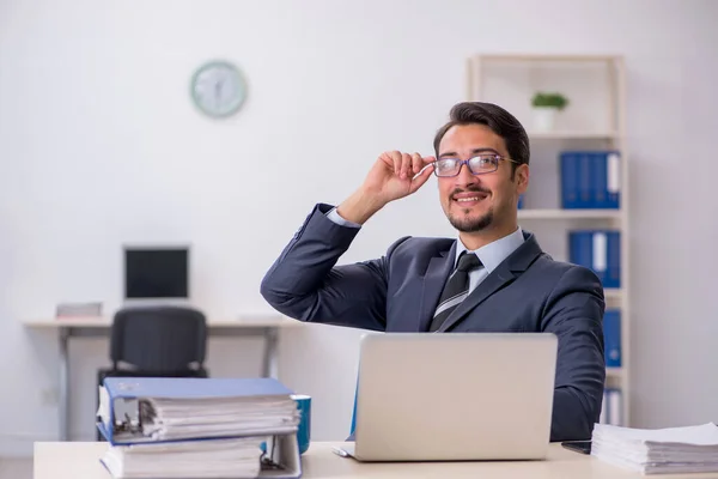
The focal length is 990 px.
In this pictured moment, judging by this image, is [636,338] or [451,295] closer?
[451,295]

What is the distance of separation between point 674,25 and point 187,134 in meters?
2.84

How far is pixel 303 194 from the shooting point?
18.3ft

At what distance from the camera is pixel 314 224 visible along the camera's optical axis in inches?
93.1

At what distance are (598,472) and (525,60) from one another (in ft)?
13.7

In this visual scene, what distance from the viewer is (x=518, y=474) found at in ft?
5.21

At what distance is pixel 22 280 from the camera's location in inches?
215

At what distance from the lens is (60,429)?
5.30m

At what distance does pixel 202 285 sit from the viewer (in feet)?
18.1

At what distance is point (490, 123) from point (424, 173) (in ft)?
0.65

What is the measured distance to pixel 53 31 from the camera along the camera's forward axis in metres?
5.47

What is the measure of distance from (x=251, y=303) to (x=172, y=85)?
129cm

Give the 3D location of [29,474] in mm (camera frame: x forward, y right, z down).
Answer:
(4848, -1610, 1148)

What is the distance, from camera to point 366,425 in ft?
5.32

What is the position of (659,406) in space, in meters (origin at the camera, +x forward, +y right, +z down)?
(5.64, 1.71, 0.95)

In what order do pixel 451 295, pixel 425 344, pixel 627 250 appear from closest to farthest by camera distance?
pixel 425 344 < pixel 451 295 < pixel 627 250

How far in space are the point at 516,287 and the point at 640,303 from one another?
11.9ft

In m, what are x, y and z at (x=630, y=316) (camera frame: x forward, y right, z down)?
(5.64, 1.54, 0.44)

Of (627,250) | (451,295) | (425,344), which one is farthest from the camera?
(627,250)

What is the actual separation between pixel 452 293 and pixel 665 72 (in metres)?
3.81

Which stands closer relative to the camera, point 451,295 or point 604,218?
point 451,295

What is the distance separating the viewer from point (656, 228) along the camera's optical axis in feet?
18.5

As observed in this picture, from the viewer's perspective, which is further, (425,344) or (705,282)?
(705,282)
